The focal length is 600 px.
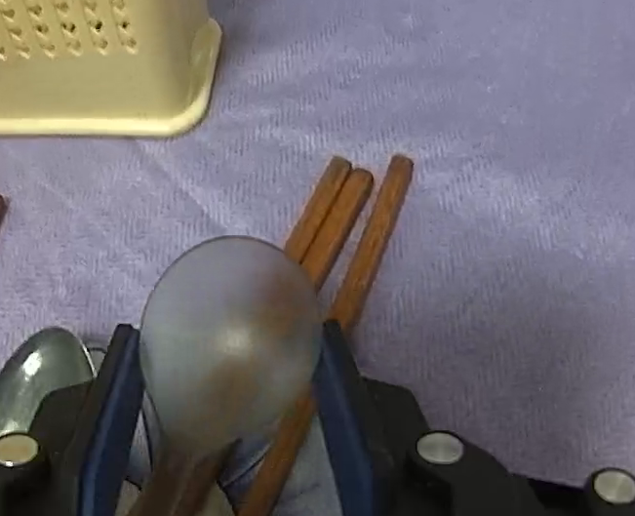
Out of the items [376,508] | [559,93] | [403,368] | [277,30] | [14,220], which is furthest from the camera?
[277,30]

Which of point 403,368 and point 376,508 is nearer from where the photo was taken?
point 376,508

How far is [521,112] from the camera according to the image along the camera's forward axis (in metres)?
0.190

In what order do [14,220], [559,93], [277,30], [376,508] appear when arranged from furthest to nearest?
[277,30] > [559,93] > [14,220] > [376,508]

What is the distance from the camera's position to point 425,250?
16.5 cm

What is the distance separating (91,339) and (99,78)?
0.080 metres

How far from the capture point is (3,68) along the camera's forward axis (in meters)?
0.165

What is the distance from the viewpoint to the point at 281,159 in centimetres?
18.3

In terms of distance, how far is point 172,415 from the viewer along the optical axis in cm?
10.9

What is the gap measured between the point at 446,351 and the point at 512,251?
0.119ft

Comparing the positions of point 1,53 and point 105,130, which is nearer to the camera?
point 1,53

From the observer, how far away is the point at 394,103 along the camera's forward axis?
194 millimetres

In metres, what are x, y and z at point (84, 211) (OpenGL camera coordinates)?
(-0.071, 0.013, -0.173)

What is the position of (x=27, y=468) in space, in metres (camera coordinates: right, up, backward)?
(-0.037, -0.029, -0.070)

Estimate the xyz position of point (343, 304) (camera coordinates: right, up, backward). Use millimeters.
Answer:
(7, -12, -154)

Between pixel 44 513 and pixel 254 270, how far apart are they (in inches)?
2.43

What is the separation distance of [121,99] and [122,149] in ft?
0.055

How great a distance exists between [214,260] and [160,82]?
0.083 m

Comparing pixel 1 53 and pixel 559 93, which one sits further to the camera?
pixel 559 93

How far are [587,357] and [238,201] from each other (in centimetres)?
10.8

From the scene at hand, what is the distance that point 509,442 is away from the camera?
5.34 inches

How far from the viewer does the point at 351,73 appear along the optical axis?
202mm

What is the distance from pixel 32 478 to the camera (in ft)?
0.229
